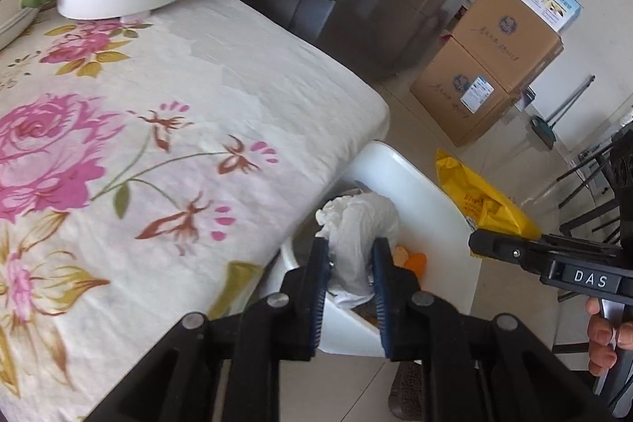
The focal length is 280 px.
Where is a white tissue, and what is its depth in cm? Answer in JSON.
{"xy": [351, 222], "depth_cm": 11.2}
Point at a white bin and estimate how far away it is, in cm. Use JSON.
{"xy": [434, 228], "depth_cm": 39.9}
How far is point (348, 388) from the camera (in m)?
0.389
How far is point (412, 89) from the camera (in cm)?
109.6
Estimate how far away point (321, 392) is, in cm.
36.6
